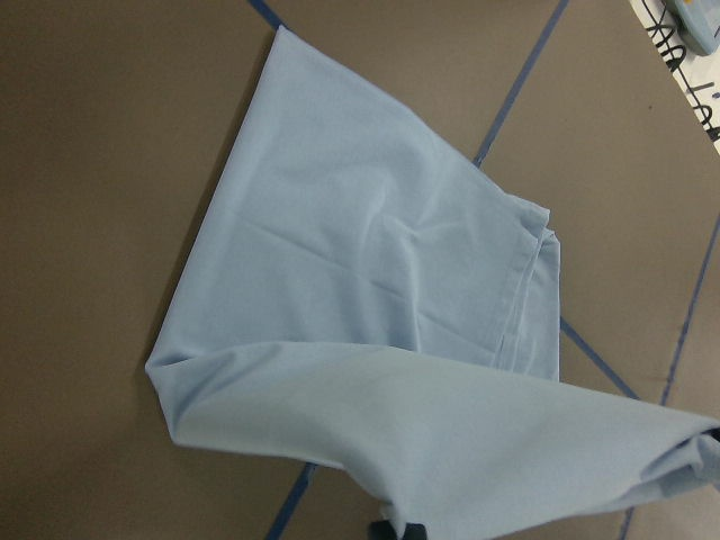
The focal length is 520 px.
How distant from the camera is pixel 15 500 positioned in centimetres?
28.6

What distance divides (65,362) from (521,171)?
1.400ft

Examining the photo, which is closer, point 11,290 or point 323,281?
point 11,290

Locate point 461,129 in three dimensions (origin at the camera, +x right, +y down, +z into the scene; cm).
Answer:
(9.3, -13.2, 48.2)

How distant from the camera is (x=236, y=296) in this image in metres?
0.360

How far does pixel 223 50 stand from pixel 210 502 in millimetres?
306

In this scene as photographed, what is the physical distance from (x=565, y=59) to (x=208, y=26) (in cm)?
39.6

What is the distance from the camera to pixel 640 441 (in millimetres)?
264

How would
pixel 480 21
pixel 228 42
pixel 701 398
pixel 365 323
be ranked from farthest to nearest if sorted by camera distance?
1. pixel 701 398
2. pixel 480 21
3. pixel 365 323
4. pixel 228 42

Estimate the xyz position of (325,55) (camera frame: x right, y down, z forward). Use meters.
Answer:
(-0.027, -0.170, 0.408)

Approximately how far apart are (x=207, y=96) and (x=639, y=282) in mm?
533

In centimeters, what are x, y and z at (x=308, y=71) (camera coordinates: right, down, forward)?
(-3.9, -15.4, 39.9)

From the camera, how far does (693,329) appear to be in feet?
2.259

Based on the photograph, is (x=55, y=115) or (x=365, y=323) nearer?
(x=55, y=115)

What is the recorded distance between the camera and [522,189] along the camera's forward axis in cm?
52.3

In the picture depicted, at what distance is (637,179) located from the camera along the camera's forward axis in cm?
63.7

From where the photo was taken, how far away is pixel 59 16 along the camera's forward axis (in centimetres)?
31.0

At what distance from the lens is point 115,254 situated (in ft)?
1.051

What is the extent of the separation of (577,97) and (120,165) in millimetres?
484

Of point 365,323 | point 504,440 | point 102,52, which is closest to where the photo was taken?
point 504,440

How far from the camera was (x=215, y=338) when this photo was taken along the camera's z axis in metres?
0.350

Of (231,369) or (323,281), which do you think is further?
(323,281)

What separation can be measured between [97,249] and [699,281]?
2.398 ft
